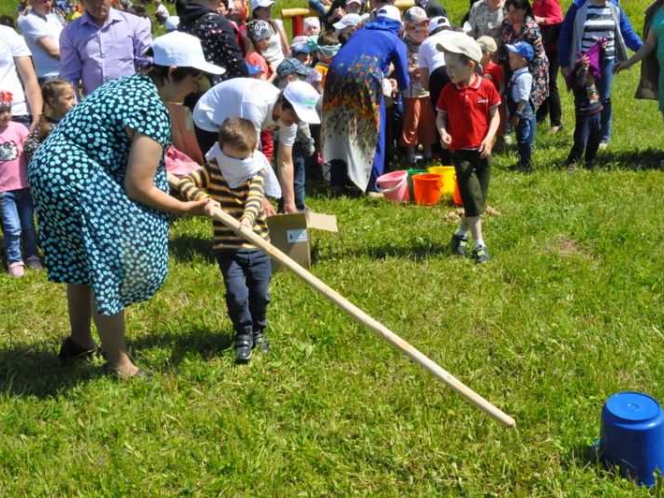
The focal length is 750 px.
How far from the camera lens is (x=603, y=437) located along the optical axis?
334 cm

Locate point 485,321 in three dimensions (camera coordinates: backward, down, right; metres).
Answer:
(-4.84, 0.47, 0.99)

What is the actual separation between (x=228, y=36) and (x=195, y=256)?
2025mm

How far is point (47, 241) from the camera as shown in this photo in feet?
13.3

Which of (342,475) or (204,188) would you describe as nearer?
(342,475)

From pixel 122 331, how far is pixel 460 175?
288 cm

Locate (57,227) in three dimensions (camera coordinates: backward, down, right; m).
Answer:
(-3.92, -0.11, -1.43)

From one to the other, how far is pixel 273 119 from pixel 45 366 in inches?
92.1

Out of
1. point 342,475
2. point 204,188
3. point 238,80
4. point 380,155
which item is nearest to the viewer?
point 342,475

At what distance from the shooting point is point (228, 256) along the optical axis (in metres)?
4.48

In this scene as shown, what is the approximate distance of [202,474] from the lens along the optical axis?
363 centimetres

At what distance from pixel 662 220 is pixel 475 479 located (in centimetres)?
375

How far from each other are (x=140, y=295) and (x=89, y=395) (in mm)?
671

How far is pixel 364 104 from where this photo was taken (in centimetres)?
757

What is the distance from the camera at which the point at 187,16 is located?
6793 millimetres

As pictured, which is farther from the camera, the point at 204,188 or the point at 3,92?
the point at 3,92

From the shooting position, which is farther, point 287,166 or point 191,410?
point 287,166

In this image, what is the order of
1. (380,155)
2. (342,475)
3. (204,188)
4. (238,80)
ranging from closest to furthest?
(342,475), (204,188), (238,80), (380,155)

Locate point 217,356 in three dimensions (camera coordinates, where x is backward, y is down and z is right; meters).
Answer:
(-4.65, 0.66, -0.71)

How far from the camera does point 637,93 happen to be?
28.3ft

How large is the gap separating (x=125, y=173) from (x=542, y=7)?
25.8 feet

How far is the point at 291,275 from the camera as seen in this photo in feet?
18.8

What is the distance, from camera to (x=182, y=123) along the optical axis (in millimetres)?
7640
